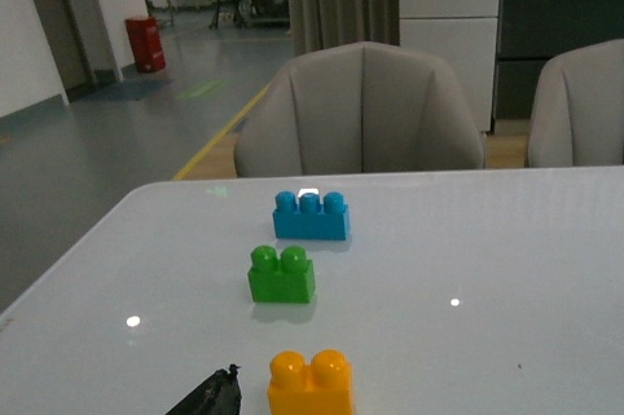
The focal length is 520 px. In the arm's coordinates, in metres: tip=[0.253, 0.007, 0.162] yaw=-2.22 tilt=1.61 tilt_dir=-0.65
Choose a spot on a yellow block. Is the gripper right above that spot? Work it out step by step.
Yellow block: at (311, 389)
Where the gripper would land: below the picture
Error right in the picture: about -0.064 m
Error up in the picture: about 0.221 m
Picture right, in the arm's axes = (cos(yaw), sin(yaw)) = (cos(-2.22), sin(-2.22)) = (-0.605, -0.797)
Picture up, in the arm's axes = (-sin(yaw), cos(yaw)) = (0.797, -0.605)
Move = error right * picture right + error up * picture up = -0.064 * (-0.605, -0.797) + 0.221 * (0.797, -0.605) = (0.215, -0.083) m
New position = tip + move = (0.253, 0.007) + (0.215, -0.083) = (0.468, -0.076) m
Distance to move = sqrt(0.215^2 + (-0.083)^2) = 0.230 m
Lined up (within 0.02 m)? 0.230 >= 0.02, so no
